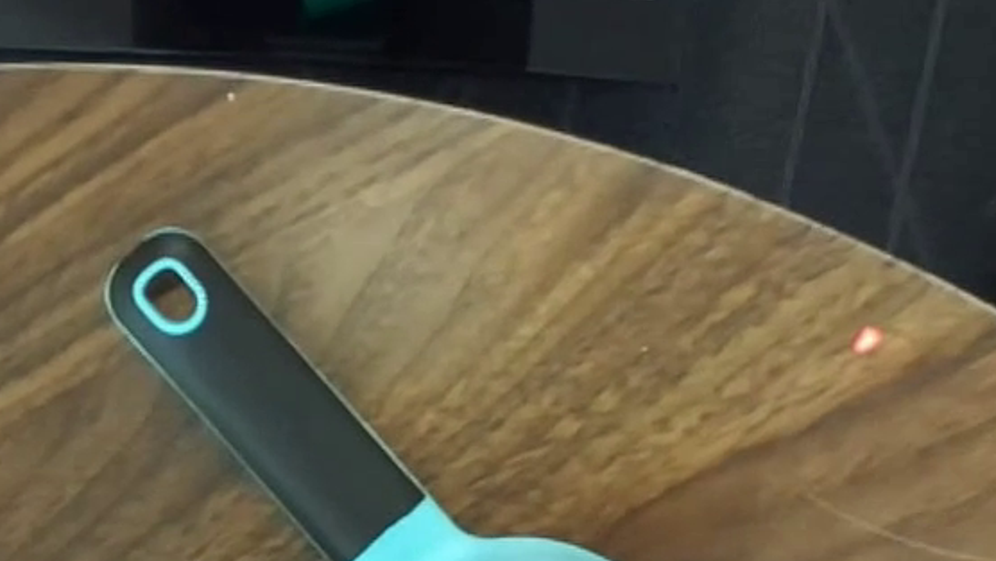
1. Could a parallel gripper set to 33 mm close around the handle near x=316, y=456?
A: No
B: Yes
B
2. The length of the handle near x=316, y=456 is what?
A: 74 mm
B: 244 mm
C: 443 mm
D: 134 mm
A
